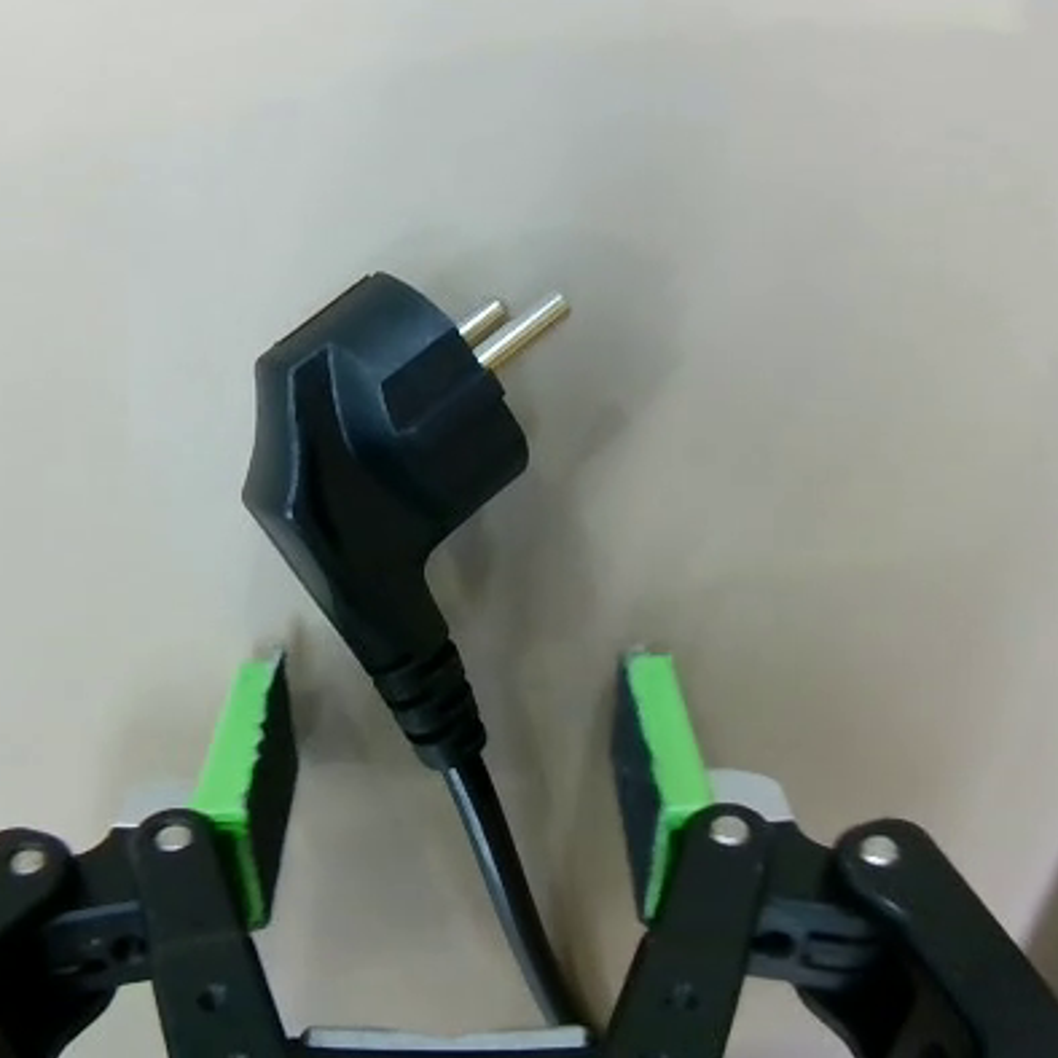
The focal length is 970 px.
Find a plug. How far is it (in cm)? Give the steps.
Position in the image: (377, 422)
Edges: (309, 592), (525, 441)
Size in pixels = sqrt((525 - 309)^2 + (592 - 441)^2) = 264 px
True size ≈ 3.6 cm
Depth = focal length * true size / size in pixels = 970 * 3.6 / 264 = 13.2 cm
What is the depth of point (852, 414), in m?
0.153
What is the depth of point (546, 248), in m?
0.155
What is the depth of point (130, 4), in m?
0.157
